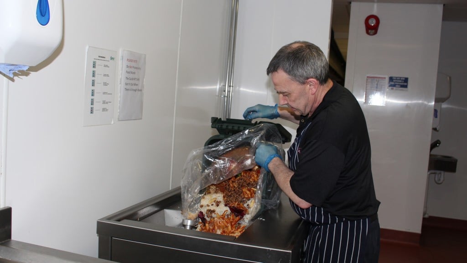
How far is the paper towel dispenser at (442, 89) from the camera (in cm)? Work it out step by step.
Edge pixels: (444, 73), (442, 102)
Real size ≈ 33.1 cm
Size in the image = √((444 - 442)² + (102 - 73)²) = 29 px
Focal length ≈ 390 px
Distance = focal length × real size / size in the image = 390 × 33.1 / 29 = 445.1 cm
